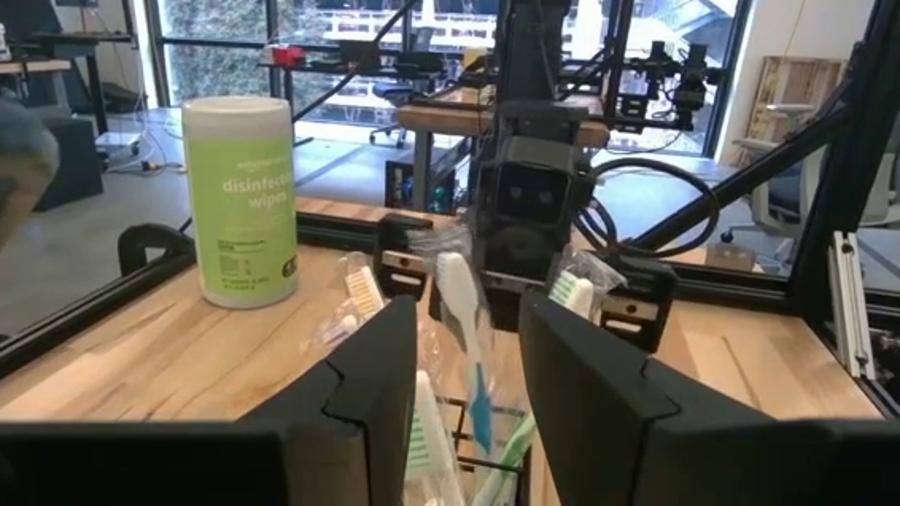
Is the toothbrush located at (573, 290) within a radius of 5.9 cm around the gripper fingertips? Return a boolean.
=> false
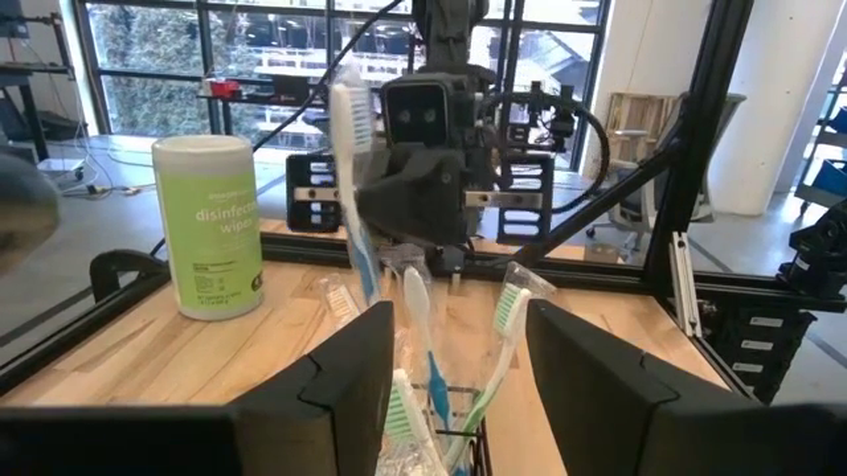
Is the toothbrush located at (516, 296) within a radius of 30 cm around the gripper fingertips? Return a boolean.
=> true
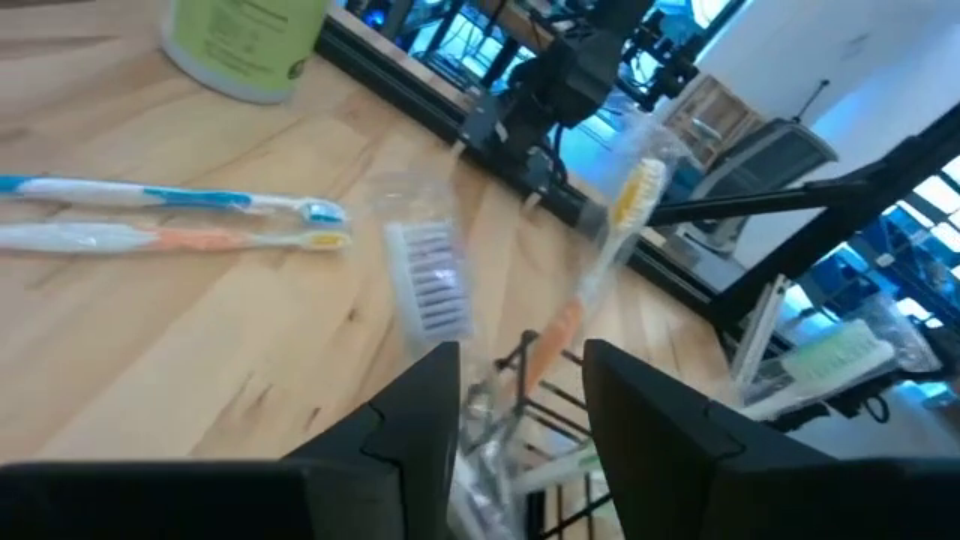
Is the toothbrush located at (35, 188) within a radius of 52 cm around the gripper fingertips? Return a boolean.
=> true
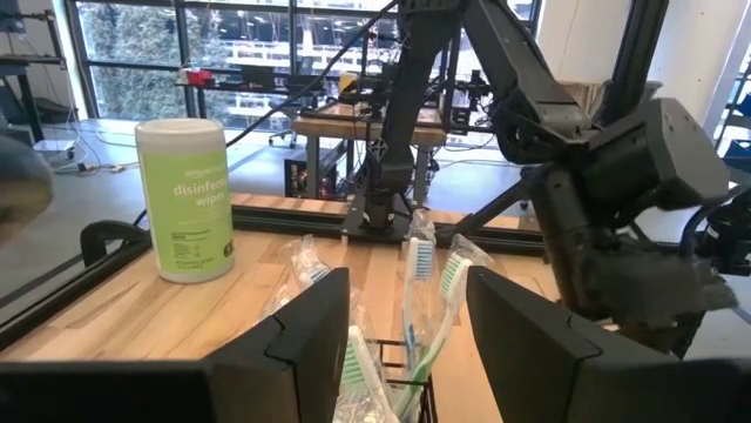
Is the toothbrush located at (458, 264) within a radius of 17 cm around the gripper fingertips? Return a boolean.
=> true
